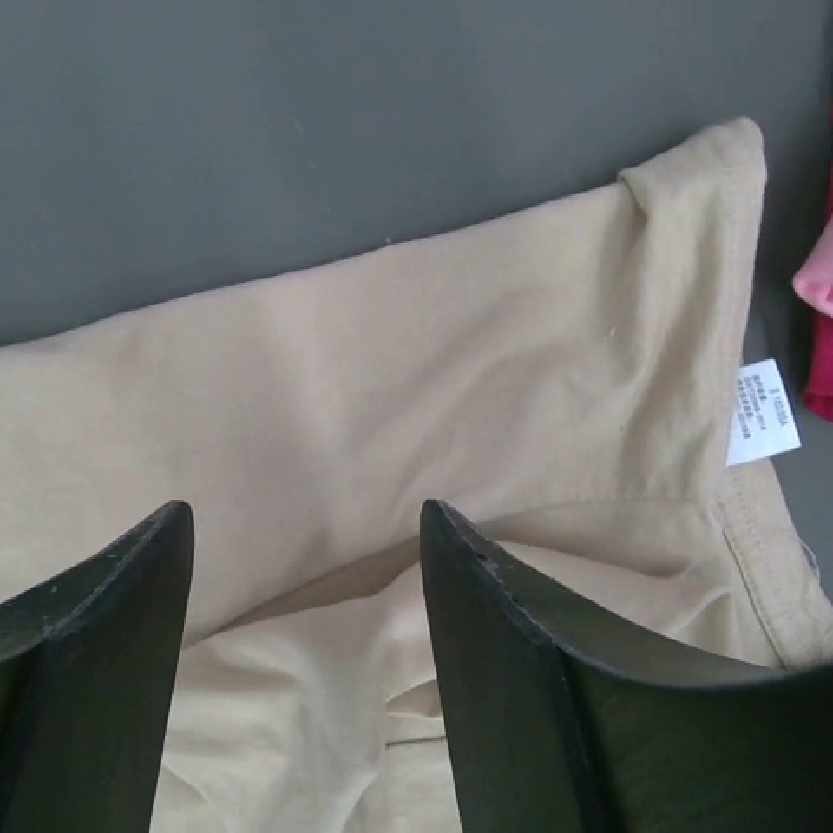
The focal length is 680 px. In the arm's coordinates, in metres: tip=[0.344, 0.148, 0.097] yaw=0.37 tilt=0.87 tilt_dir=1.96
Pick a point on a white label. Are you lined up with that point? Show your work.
White label: at (764, 429)
Where the gripper would land, going straight down: (313, 482)
Gap right in the image ≈ 0.144 m
Gap up in the image ≈ 0.019 m
Image right, in the arm's axes = (cos(yaw), sin(yaw)) = (cos(0.37), sin(0.37)) = (0.932, 0.362)
Image up, in the arm's axes = (-sin(yaw), cos(yaw)) = (-0.362, 0.932)
Move = gap right × image right + gap up × image up = 0.144 × (0.932, 0.362) + 0.019 × (-0.362, 0.932) = (0.127, 0.070) m
Target = tip + move = (0.344, 0.148) + (0.127, 0.070) = (0.471, 0.218) m
Distance to move = √(0.127² + 0.070²) = 0.145 m
Lined up (within 0.02 m)? 0.145 ≥ 0.02, so no
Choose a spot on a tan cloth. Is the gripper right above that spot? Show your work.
Tan cloth: at (524, 368)
Where the gripper would land, going straight down: (313, 482)
Gap right in the image ≈ 0.070 m
Gap up in the image ≈ 0.038 m
Image right, in the arm's axes = (cos(yaw), sin(yaw)) = (cos(0.37), sin(0.37)) = (0.932, 0.362)
Image up, in the arm's axes = (-sin(yaw), cos(yaw)) = (-0.362, 0.932)
Move = gap right × image right + gap up × image up = 0.070 × (0.932, 0.362) + 0.038 × (-0.362, 0.932) = (0.051, 0.061) m
Target = tip + move = (0.344, 0.148) + (0.051, 0.061) = (0.395, 0.209) m
Distance to move = √(0.051² + 0.061²) = 0.080 m
Lined up (within 0.02 m)? 0.080 ≥ 0.02, so no
